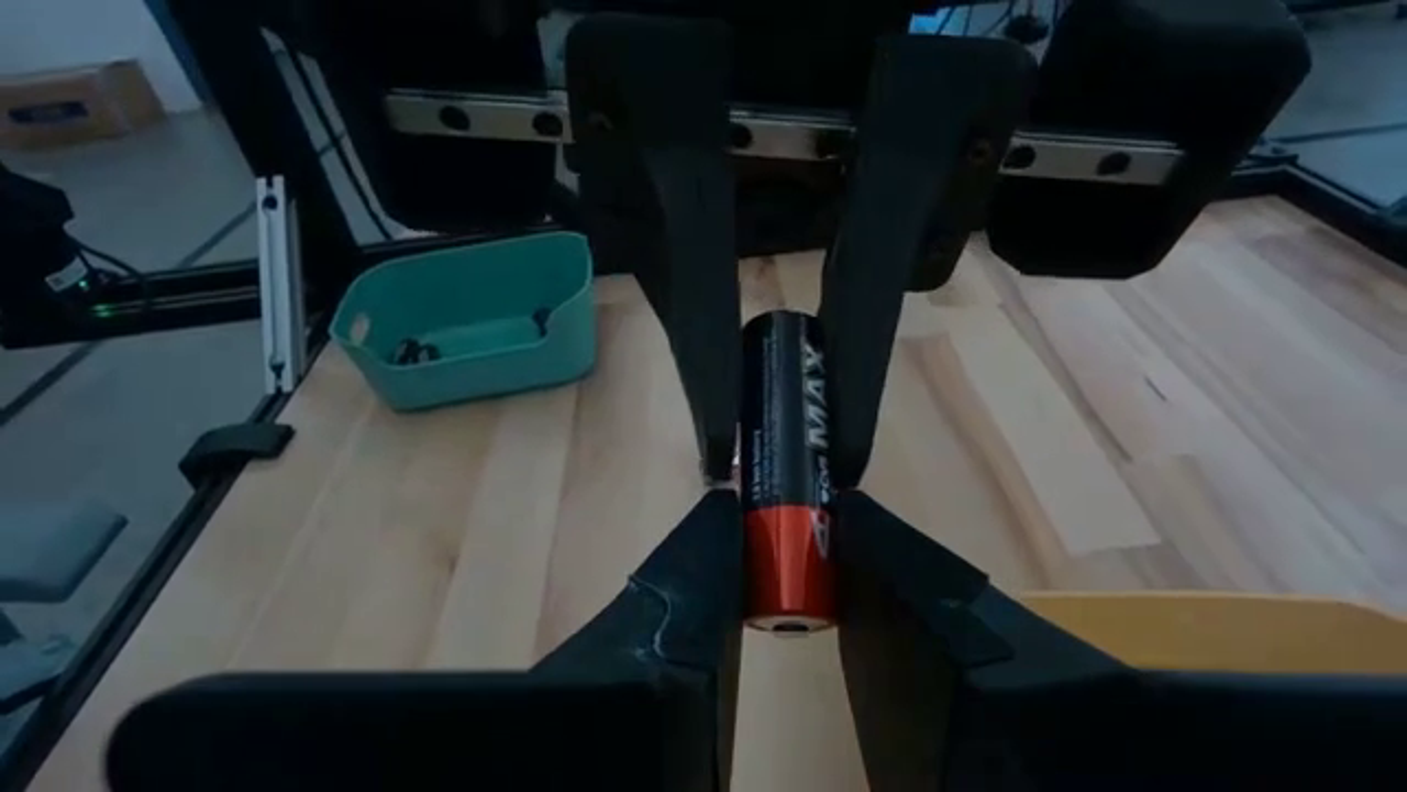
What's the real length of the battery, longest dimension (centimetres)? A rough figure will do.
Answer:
5
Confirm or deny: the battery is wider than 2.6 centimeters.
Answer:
nope
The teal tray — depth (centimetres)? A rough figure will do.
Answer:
49
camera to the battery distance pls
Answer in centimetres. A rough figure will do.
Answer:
10
